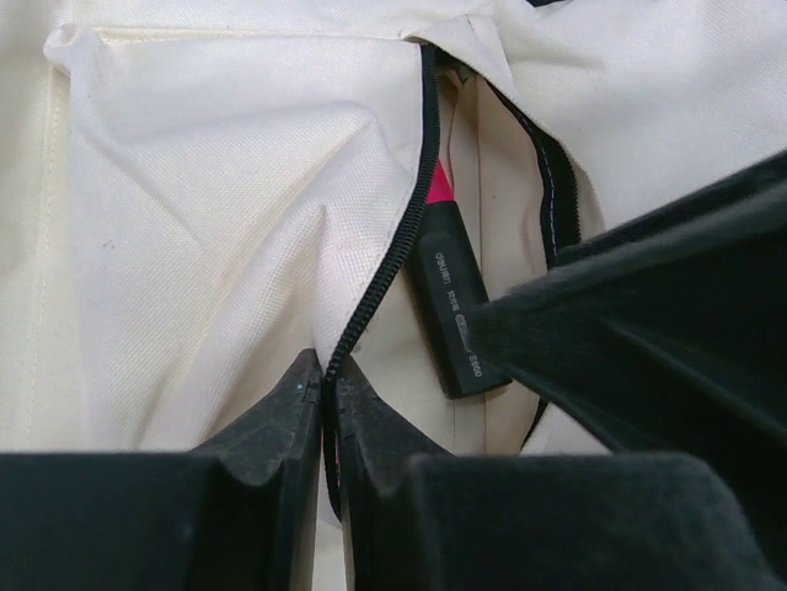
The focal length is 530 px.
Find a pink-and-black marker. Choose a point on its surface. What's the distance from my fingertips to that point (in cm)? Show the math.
Where the fingertips would meet: at (326, 364), depth ≈ 14.9 cm
Pink-and-black marker: at (443, 273), depth ≈ 19.8 cm
Ahead = object depth - fingertip depth = 19.8 - 14.9 = 4.9 cm
Right of the fingertips ≈ 4.3 cm
Down from the fingertips ≈ -2.8 cm
Straight-line distance = √(ahead² + right² + down²) = √(4.9² + 4.3² + (-2.8)²) = 7.1 cm
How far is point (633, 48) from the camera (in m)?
0.215
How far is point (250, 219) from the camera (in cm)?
17.1
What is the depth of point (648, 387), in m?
0.099
